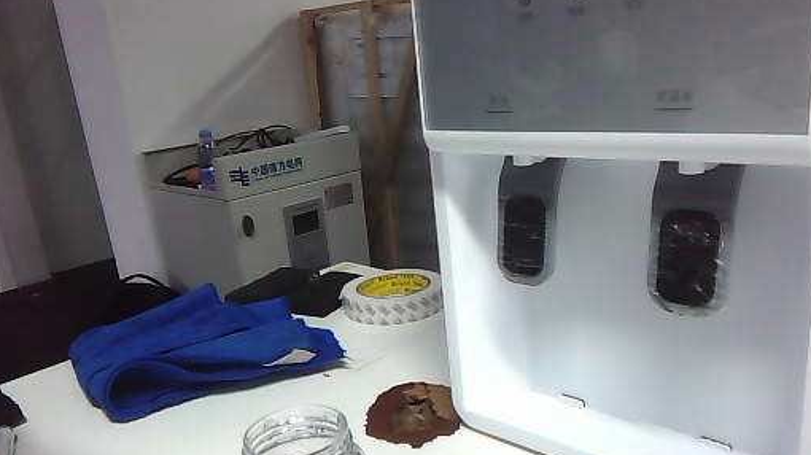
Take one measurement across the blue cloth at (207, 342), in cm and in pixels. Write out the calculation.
Actual span ~ 20.4 cm
Endpoints: (76, 377), (302, 318)
Span in the image = sqrt((302 - 76)**2 + (377 - 318)**2) = 234 px
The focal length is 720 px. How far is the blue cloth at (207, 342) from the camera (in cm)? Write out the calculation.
Distance = focal length * actual span / span in the image = 720 * 20.4 / 234 = 62.8 cm
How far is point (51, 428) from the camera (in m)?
0.599
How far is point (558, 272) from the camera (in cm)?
46.6
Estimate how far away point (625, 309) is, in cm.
44.2
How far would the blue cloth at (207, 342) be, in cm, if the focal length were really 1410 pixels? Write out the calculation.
Distance = focal length * actual span / span in the image = 1410 * 20.4 / 234 = 122.9 cm
